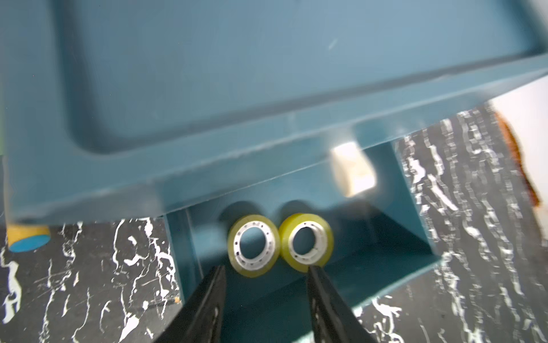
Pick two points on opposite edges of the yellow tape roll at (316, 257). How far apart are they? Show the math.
Actual span ≈ 4.8 cm
Edges: (281, 244), (333, 240)
Apparent span = sqrt((333 - 281)^2 + (244 - 240)^2) = 52 px
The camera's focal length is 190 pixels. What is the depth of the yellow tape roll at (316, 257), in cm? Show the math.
Depth = focal length * actual span / apparent span = 190 * 4.8 / 52 = 17.5 cm
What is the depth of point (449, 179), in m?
0.346
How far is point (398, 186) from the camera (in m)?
0.167
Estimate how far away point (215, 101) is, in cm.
4.5
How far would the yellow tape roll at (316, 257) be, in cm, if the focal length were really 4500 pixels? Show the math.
Depth = focal length * actual span / apparent span = 4500 * 4.8 / 52 = 415.4 cm
